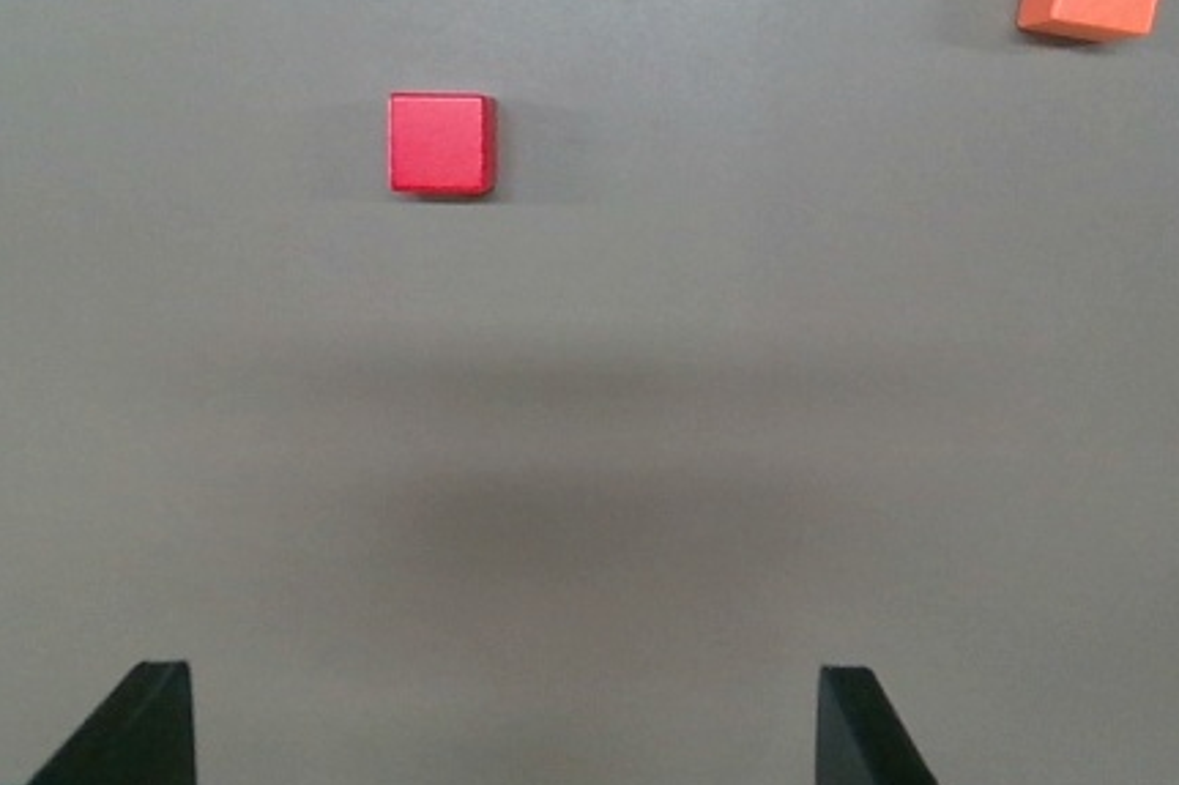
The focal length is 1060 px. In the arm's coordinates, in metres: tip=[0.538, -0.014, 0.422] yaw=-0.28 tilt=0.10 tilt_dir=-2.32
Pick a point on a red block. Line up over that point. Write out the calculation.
Red block: at (441, 132)
Spot straight below the gripper: (592, 260)
Offset right in the image ≈ -0.072 m
Offset up in the image ≈ 0.074 m
Image right, in the arm's axes = (cos(yaw), sin(yaw)) = (cos(-0.28), sin(-0.28)) = (0.961, -0.276)
Image up, in the arm's axes = (-sin(yaw), cos(yaw)) = (0.276, 0.961)
Move = offset right × image right + offset up × image up = -0.072 × (0.961, -0.276) + 0.074 × (0.276, 0.961) = (-0.049, 0.091) m
Goal = tip + move = (0.538, -0.014) + (-0.049, 0.091) = (0.489, 0.077) m
Distance to move = √((-0.049)² + 0.091²) = 0.103 m
Lined up before the move (within 0.02 m)? 0.103 ≥ 0.02, so no
